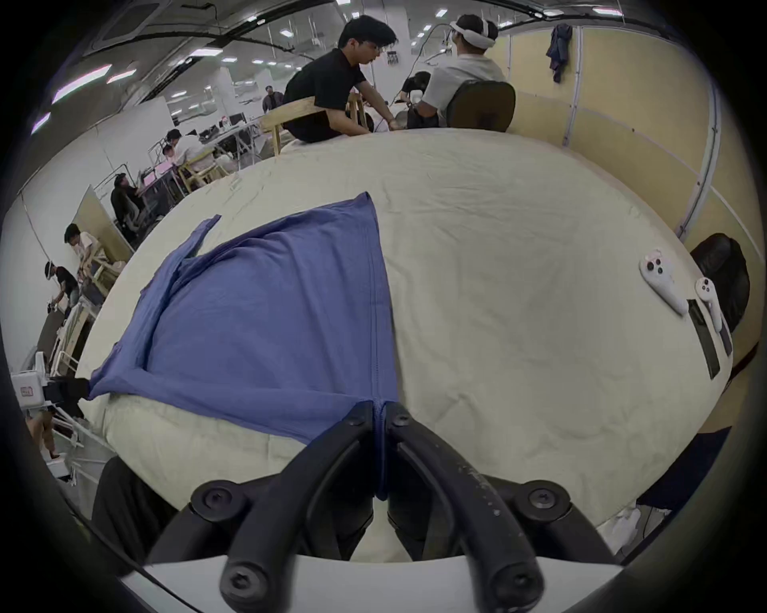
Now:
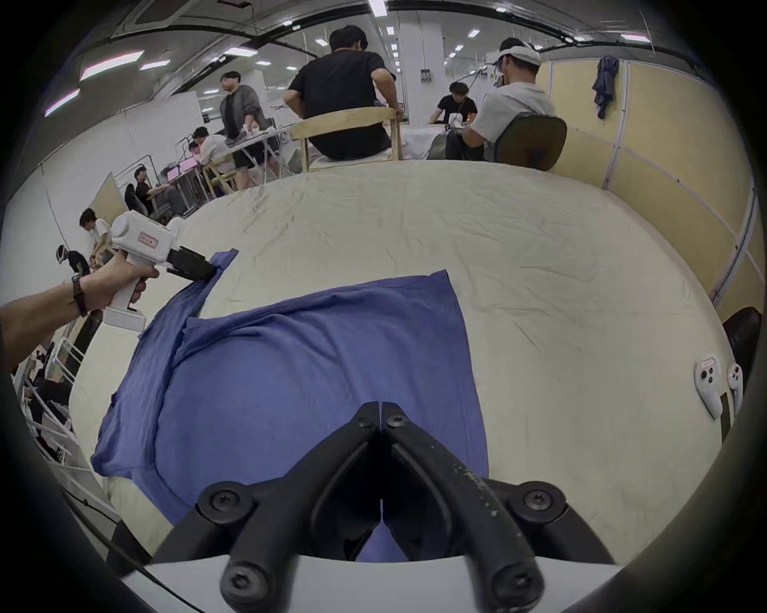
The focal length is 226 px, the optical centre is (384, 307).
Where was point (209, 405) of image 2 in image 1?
[197, 306]
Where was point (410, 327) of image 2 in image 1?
[338, 227]
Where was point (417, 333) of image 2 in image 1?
[343, 229]
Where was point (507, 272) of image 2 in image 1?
[421, 191]
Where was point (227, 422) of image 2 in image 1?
[209, 310]
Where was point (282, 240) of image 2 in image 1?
[255, 202]
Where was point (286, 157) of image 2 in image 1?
[257, 147]
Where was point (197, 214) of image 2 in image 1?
[181, 205]
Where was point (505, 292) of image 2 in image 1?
[416, 201]
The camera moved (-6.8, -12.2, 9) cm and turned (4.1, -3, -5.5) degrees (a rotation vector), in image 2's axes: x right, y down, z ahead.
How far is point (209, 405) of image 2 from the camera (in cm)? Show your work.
Match in image 1: (197, 306)
Lens distortion: too large to triangulate
Depth by eye ≈ 19.7 cm
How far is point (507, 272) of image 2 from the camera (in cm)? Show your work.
Match in image 1: (421, 191)
Lens distortion: too large to triangulate
Depth by eye ≈ 28.3 cm
